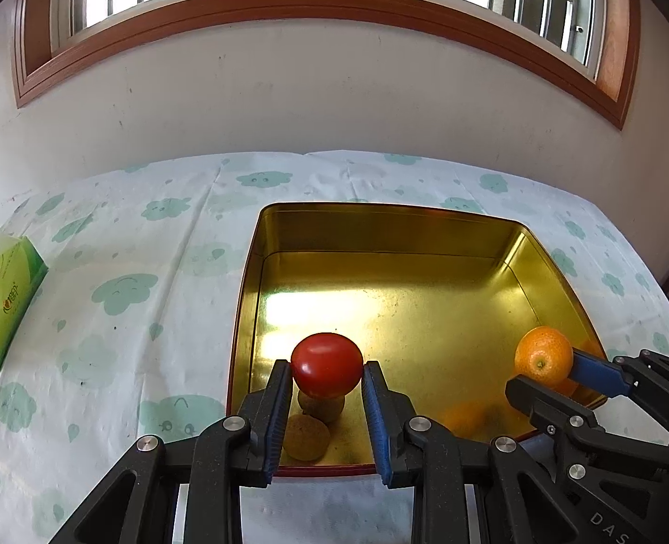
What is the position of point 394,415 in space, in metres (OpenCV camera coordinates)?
(0.019, 0.044, 0.080)

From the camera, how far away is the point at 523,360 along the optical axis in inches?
4.79

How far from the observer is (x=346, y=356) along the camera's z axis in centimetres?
11.1

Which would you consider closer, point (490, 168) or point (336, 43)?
point (336, 43)

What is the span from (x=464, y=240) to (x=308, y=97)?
384 mm

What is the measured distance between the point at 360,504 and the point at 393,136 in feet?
1.815

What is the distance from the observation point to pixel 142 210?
283 mm

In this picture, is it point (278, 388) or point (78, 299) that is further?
point (78, 299)

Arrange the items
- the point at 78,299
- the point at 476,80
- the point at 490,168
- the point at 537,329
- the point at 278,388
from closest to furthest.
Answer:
1. the point at 278,388
2. the point at 537,329
3. the point at 78,299
4. the point at 476,80
5. the point at 490,168

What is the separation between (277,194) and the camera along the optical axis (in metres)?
0.315

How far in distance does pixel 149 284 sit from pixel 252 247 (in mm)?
111

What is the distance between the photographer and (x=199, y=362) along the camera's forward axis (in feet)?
0.542

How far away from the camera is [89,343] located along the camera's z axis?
15.9 cm

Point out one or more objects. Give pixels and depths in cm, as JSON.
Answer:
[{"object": "tomato", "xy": [326, 364], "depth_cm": 10.8}]

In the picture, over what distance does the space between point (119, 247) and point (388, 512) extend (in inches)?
12.51

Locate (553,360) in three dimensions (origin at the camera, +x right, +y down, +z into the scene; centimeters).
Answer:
(10.9, 4.1, 10.9)

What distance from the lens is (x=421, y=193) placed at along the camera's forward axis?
34.8 cm

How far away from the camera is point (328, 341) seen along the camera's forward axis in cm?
11.5
